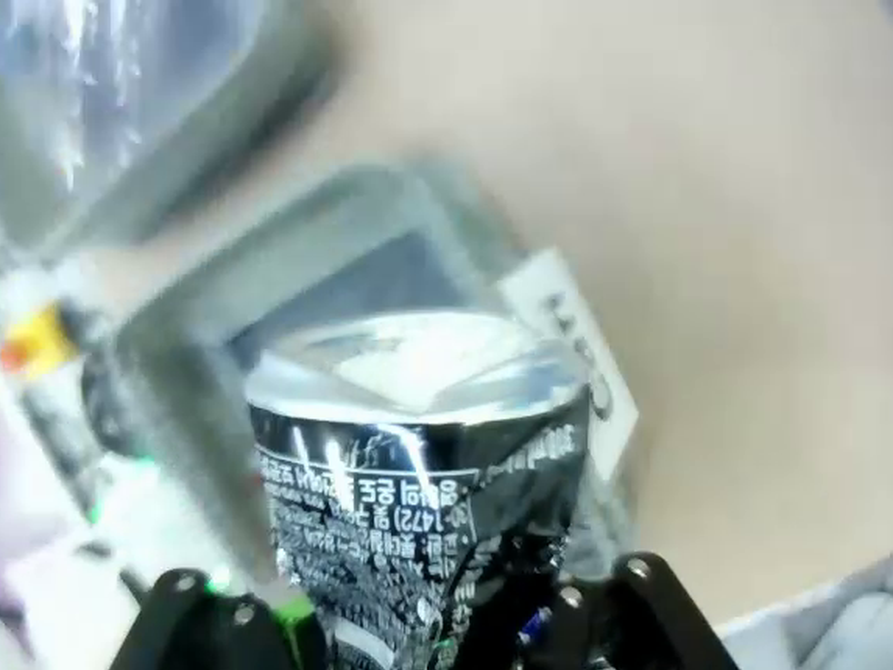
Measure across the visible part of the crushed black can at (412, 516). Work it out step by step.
Physical size ≈ 5.8 cm
Edge pixels: (273, 541), (577, 487)
Size in the image = √((577 - 273)² + (541 - 487)²) = 309 px
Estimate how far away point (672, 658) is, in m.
0.083
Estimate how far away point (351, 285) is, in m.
0.331
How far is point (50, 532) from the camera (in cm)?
66.0
